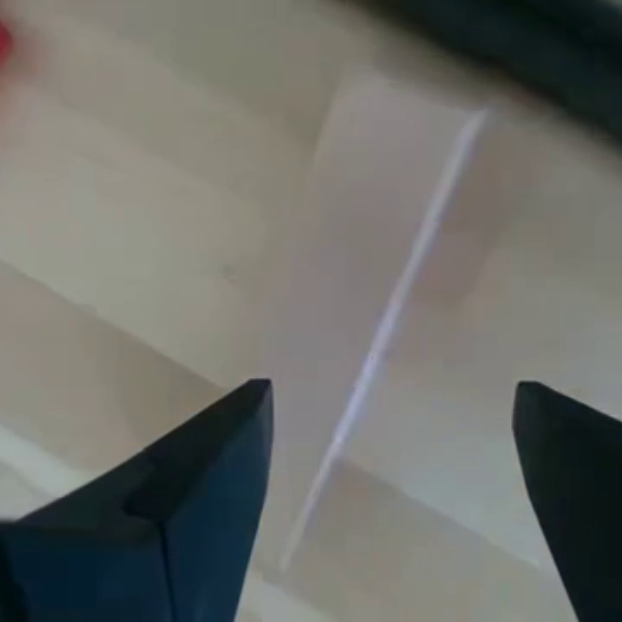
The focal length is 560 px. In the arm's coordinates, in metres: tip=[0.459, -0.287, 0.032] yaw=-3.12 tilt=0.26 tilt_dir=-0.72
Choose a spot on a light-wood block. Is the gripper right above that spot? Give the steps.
Light-wood block: at (380, 311)
Spot straight below the gripper: (412, 359)
Error right in the picture ≈ -0.008 m
Error up in the picture ≈ 0.012 m
Picture right, in the arm's axes = (cos(yaw), sin(yaw)) = (cos(-3.12), sin(-3.12)) = (-1.000, -0.022)
Picture up, in the arm's axes = (-sin(yaw), cos(yaw)) = (0.022, -1.000)
Move = error right × picture right + error up × picture up = -0.008 × (-1.000, -0.022) + 0.012 × (0.022, -1.000) = (0.008, -0.012) m
Goal = tip + move = (0.459, -0.287) + (0.008, -0.012) = (0.467, -0.299) m
Distance to move = √(0.008² + (-0.012)²) = 0.014 m
Lined up (within 0.02 m)? 0.014 < 0.02, so yes
